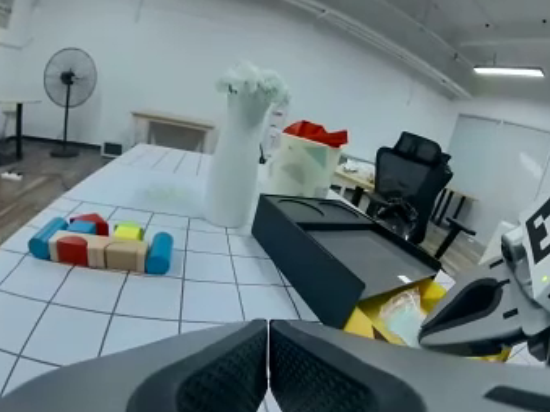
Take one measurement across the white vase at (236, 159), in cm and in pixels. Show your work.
Actual size ≈ 7.9 cm
Endpoints: (213, 156), (256, 163)
Size in the image = √((256 - 213)² + (163 - 156)²) = 44 px
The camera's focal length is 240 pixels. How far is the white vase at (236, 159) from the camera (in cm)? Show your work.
Distance from the camera = focal length × actual size / size in the image = 240 × 7.9 / 44 = 43.1 cm
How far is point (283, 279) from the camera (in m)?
0.343
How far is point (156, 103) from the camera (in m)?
3.238
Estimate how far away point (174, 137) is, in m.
3.317
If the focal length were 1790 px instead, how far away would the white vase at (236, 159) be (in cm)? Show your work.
Distance from the camera = focal length × actual size / size in the image = 1790 × 7.9 / 44 = 321.4 cm
